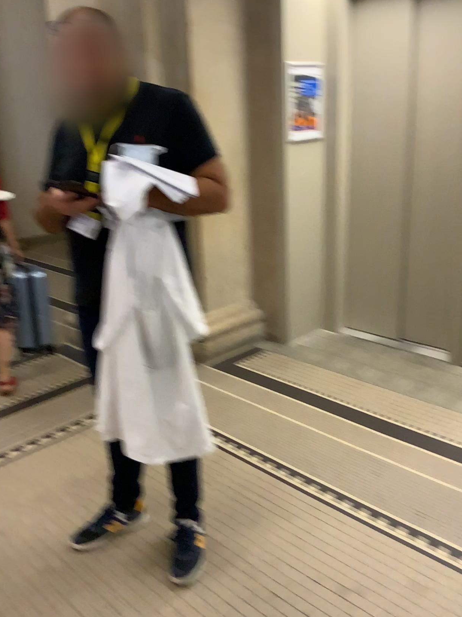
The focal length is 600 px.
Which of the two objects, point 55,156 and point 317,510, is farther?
point 317,510

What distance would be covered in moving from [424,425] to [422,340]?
3.48 ft

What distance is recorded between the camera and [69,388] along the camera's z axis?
3476 millimetres

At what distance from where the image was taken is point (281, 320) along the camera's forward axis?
4.03m

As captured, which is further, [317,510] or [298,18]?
[298,18]

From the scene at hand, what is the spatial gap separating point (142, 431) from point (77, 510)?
0.89 metres

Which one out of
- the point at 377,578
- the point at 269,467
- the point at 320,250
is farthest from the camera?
the point at 320,250

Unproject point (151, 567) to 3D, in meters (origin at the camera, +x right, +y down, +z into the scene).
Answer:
(-0.27, 0.88, 2.09)

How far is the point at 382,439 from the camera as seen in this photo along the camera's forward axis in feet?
9.30

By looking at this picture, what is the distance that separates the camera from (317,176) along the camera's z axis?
3.84 m

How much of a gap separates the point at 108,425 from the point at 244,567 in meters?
0.72

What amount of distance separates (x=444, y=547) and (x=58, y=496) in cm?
150

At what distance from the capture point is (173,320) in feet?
5.78

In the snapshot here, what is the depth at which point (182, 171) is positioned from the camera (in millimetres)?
1769

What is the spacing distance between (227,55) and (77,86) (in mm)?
2092

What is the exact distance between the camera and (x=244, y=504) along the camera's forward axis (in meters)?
2.40

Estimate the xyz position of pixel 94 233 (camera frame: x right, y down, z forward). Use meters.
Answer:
(-0.40, -0.22, 1.75)

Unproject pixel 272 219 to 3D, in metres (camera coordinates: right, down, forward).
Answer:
(0.26, -0.57, 3.81)

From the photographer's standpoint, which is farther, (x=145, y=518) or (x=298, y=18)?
(x=298, y=18)

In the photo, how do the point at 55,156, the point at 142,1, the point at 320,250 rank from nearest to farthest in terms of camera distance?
the point at 55,156, the point at 142,1, the point at 320,250

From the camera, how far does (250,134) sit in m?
3.66

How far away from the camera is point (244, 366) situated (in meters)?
3.74

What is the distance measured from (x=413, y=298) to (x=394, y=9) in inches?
67.7
